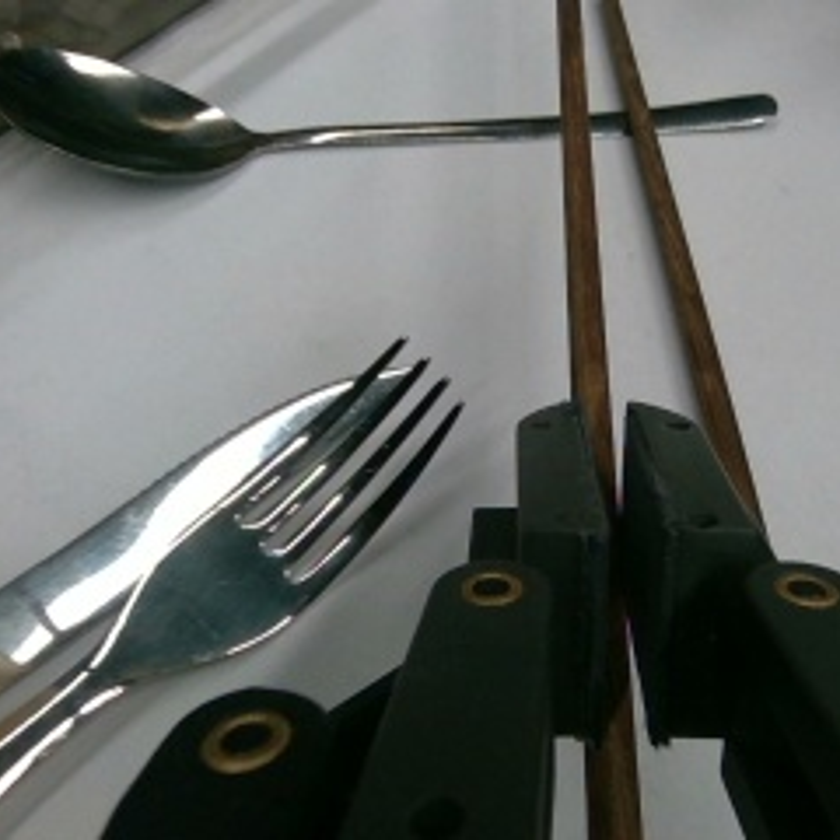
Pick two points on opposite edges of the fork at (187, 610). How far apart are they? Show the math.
True span ≈ 1.9 cm
Endpoints: (152, 571), (227, 655)
Span in pixels = sqrt((227 - 152)^2 + (655 - 571)^2) = 113 px
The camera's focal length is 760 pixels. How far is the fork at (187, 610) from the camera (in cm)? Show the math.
Distance from the camera = focal length * true span / span in pixels = 760 * 1.9 / 113 = 12.8 cm
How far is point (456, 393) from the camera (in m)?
0.154
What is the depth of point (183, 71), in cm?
18.7
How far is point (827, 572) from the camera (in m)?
0.073
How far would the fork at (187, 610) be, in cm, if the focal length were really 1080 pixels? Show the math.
Distance from the camera = focal length * true span / span in pixels = 1080 * 1.9 / 113 = 18.2 cm
